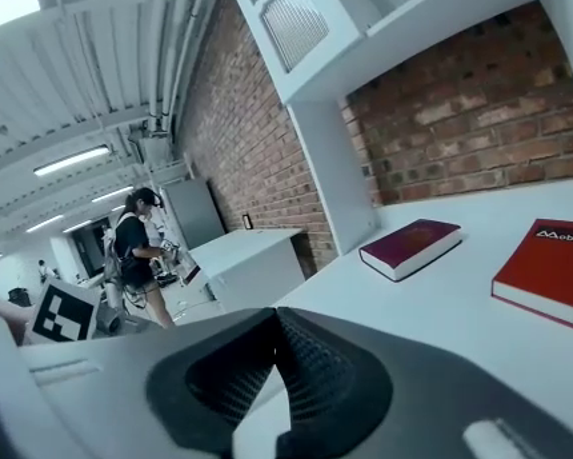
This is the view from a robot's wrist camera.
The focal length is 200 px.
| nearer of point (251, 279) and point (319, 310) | point (319, 310) |
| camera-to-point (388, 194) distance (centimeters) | 72 |
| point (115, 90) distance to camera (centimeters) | 157 |
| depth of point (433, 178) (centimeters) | 57 |
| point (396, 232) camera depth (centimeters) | 53 |
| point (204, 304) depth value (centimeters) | 233 |
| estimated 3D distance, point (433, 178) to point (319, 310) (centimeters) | 55 |
